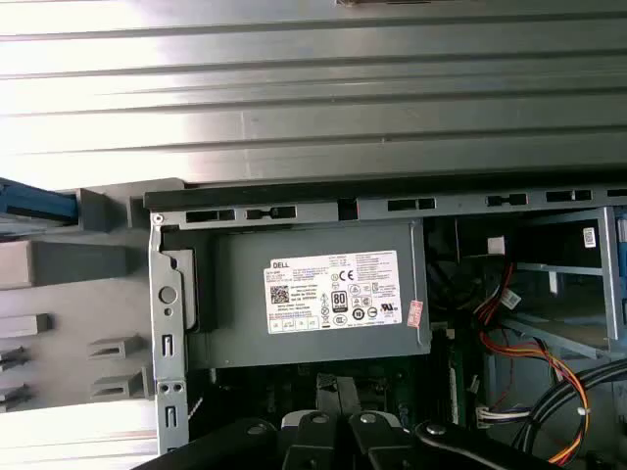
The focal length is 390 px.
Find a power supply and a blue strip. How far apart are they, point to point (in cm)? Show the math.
Power supply: pixel (313, 295), depth ~ 22.2 cm
Blue strip: pixel (34, 205), depth ~ 28.3 cm
Difference in the image plane ~ 21.4 cm
Depth difference = 28.3 - 22.2 = 6.1 cm
Straight-line distance = sqrt(difference in the image plane**2 + depth difference**2) = sqrt(21.4**2 + 6.1**2) = 22.3 cm
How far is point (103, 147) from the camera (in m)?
0.379
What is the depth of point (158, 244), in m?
0.209
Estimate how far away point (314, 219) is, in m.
0.214
